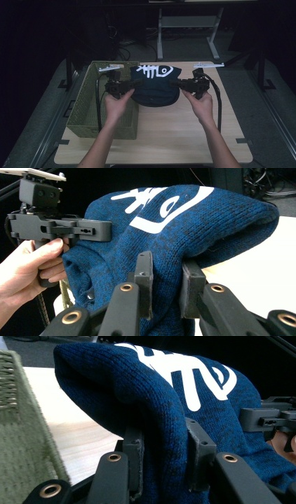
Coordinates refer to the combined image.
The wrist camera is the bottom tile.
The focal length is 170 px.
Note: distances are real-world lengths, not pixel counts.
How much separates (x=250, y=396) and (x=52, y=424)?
0.328m

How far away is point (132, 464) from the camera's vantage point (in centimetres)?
7.6

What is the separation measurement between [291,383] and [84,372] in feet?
5.182

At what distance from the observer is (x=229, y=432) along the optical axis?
14.0 centimetres

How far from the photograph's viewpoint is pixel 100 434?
36.1 centimetres

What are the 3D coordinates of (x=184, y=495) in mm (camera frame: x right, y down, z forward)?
(18, 38, 83)

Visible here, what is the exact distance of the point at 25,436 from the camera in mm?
274

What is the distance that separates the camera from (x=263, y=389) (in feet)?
4.309

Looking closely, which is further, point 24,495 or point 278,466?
point 24,495

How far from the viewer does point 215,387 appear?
149 mm

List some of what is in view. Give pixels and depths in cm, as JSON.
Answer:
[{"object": "blue knit hat", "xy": [157, 405], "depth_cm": 7.8}, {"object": "woven green basket", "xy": [10, 423], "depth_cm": 27.6}]

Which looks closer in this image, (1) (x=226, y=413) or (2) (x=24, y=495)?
(1) (x=226, y=413)

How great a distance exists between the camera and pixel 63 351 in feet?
0.302

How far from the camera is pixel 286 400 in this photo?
21.8 cm

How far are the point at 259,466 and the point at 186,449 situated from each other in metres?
0.111

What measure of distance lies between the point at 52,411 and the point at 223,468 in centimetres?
35.8

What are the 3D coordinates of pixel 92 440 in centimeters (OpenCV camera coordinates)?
(-11.4, 4.3, 34.1)

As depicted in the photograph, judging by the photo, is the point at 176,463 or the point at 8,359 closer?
the point at 176,463
